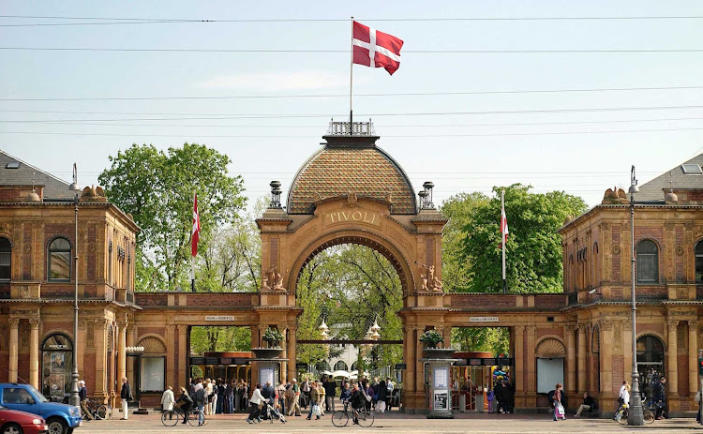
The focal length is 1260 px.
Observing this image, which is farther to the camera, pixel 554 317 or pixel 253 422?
pixel 554 317

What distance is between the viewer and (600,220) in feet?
198

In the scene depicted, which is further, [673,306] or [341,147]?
[341,147]

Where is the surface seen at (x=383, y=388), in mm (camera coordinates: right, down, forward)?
(1736, 9206, 67375)

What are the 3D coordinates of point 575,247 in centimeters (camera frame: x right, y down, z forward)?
(1214, 167, 6788)

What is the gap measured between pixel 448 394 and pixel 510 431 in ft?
40.9

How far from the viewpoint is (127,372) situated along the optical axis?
67.9 meters

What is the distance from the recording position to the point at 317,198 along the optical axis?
229 feet

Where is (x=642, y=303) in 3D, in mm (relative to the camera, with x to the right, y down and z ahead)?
(13787, 4085, 59469)

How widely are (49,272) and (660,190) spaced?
100.0 feet

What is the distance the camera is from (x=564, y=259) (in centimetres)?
7138

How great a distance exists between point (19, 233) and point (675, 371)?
31818 millimetres

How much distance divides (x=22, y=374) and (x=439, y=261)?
2325 centimetres

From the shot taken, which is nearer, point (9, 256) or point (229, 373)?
point (9, 256)

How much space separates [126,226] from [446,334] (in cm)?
1829

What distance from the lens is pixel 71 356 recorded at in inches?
2350

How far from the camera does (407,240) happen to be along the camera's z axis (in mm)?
69062

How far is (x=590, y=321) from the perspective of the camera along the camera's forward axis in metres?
63.2

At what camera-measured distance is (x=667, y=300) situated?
59531 millimetres

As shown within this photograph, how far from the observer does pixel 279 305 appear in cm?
6812

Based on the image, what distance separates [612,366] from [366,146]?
20.7 metres
